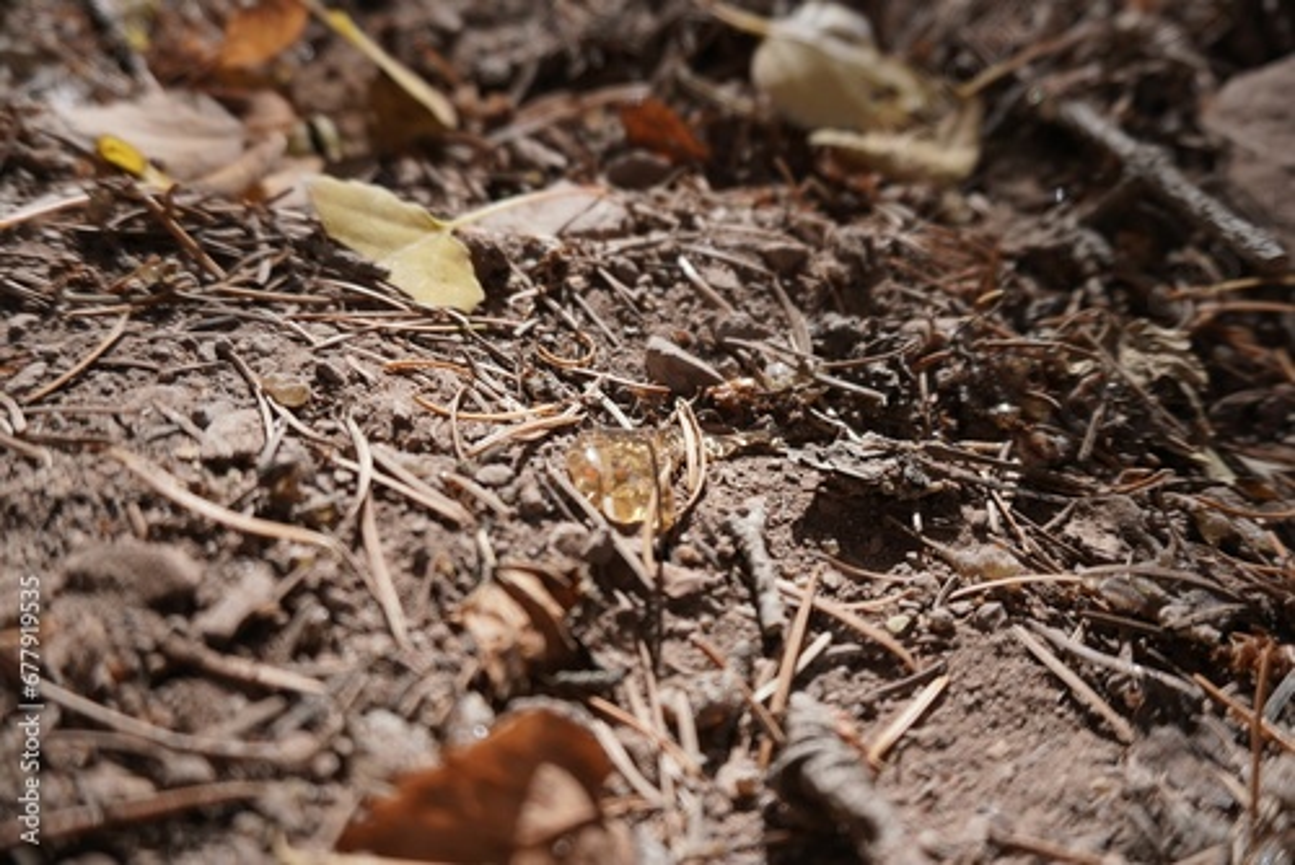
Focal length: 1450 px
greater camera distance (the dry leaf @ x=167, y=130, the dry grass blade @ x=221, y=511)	dry leaf
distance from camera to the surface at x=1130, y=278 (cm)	30.3
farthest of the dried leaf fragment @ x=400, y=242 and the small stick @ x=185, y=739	dried leaf fragment
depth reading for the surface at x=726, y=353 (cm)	26.7
